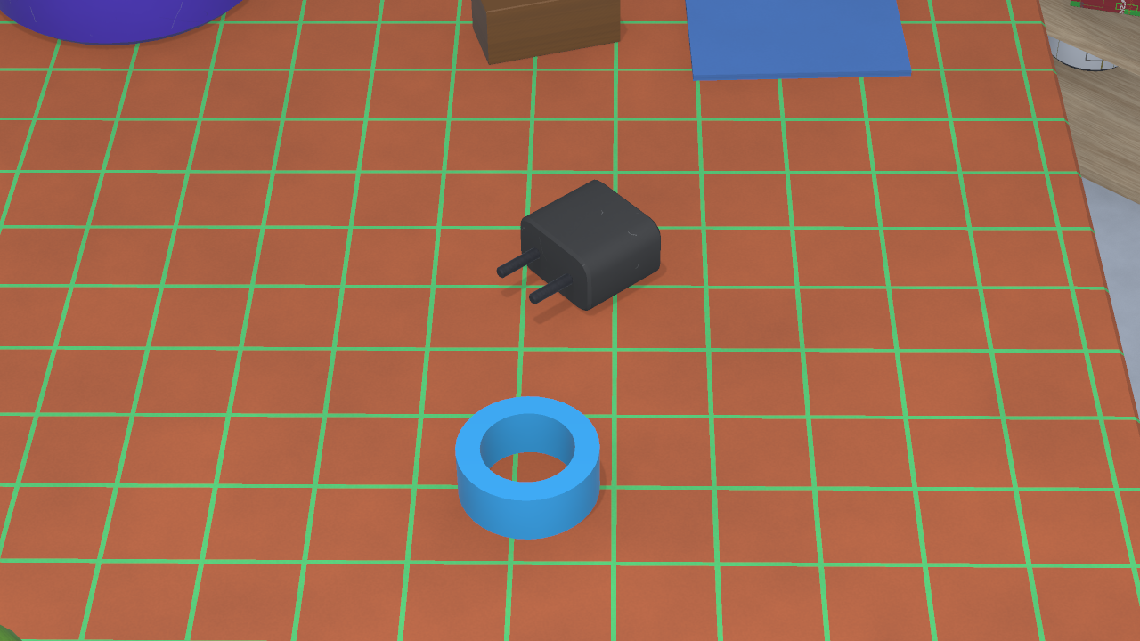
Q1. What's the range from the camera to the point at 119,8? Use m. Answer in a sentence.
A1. Seen from the camera, the point at 119,8 lies at a depth of 0.931 meters.

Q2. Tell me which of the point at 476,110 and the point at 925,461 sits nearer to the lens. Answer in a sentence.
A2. Between the point at 476,110 and the point at 925,461, the lens is nearest to the point at 925,461.

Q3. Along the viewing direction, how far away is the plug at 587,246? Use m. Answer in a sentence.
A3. The z-distance from the camera to the plug at 587,246 is 0.809 meters.

